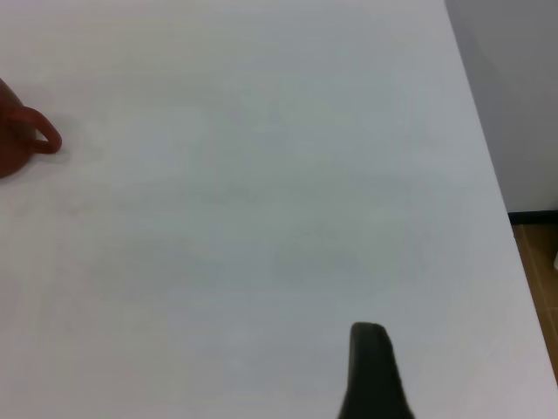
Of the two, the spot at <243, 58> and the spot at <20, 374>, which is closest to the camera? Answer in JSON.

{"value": "spot at <20, 374>"}

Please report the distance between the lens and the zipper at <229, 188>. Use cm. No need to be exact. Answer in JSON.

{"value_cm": null}

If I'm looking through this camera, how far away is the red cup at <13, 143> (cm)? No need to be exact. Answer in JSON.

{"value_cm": 53}

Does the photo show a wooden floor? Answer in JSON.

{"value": true}

